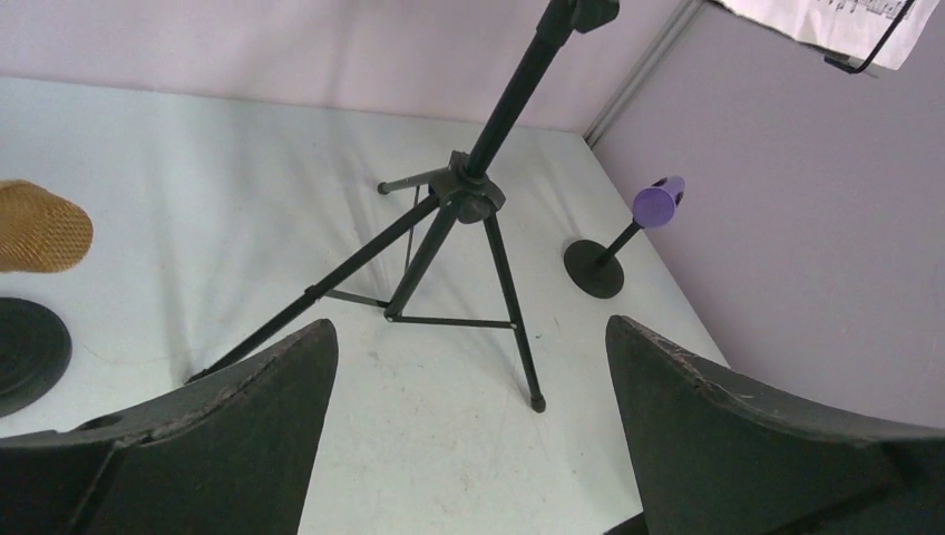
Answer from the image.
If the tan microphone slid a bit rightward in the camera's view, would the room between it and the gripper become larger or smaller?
smaller

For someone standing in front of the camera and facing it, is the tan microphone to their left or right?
right

